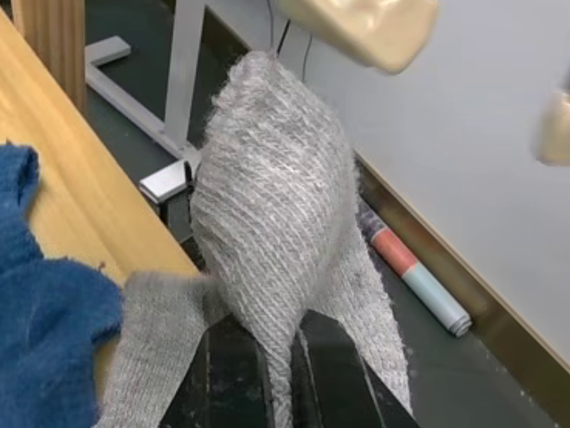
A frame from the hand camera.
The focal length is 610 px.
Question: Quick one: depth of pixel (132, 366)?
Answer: approximately 10 cm

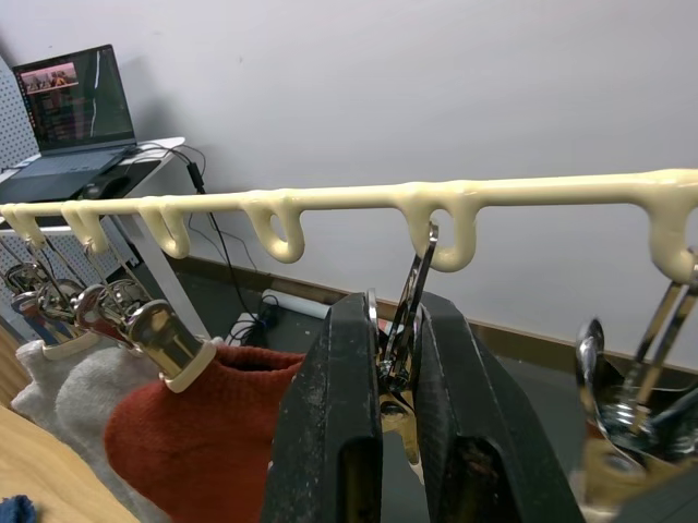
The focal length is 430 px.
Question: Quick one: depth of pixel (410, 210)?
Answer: approximately 8 cm

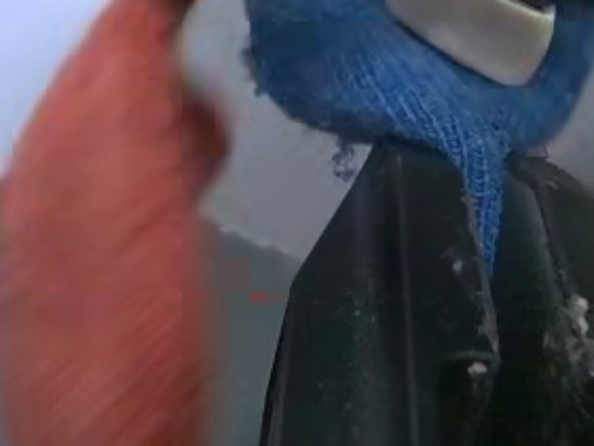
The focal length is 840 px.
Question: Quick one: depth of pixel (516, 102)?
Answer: approximately 9 cm

